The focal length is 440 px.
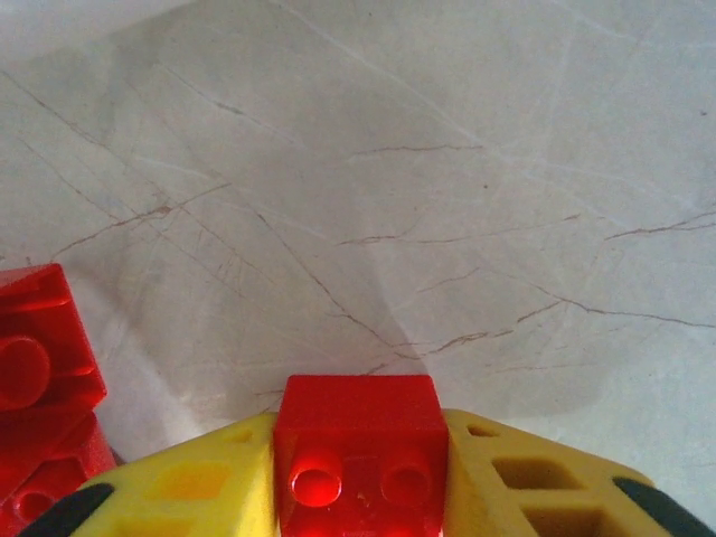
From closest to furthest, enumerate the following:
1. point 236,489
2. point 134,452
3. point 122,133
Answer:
point 236,489, point 122,133, point 134,452

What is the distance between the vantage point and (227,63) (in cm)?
7.8

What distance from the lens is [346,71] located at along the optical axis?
7.8cm

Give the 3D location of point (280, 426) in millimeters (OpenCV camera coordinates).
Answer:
(-13, 28, 79)

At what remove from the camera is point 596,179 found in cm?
8.4

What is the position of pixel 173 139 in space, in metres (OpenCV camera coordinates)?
(-0.034, -0.025, 0.082)

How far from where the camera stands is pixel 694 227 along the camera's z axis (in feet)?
0.282

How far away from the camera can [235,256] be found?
89 mm

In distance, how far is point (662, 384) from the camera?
9.6cm

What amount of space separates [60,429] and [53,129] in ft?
0.185

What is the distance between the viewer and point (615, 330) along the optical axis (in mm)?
93

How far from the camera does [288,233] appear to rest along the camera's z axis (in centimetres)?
8.7

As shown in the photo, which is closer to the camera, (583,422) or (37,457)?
(37,457)

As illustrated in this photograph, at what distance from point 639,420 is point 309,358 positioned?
7.6cm

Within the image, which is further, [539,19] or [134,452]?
[134,452]

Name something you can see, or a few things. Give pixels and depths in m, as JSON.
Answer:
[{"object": "small red brick", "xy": [358, 431], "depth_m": 0.077}]

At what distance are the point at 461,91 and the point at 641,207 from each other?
0.139 feet
